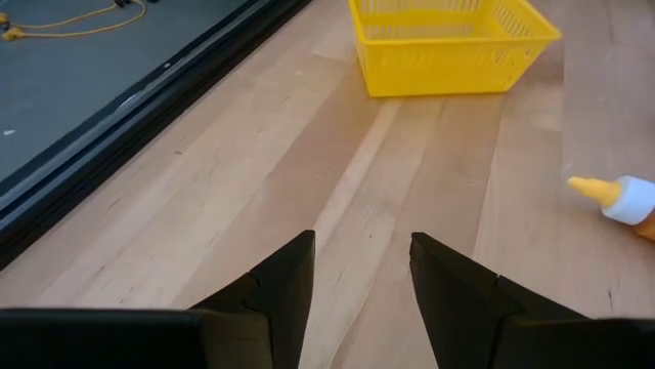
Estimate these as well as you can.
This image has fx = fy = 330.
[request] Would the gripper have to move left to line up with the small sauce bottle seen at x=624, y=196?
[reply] Nope
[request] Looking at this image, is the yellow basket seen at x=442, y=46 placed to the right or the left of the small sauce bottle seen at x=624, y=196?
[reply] Left
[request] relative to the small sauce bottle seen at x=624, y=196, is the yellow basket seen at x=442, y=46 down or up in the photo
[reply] Up
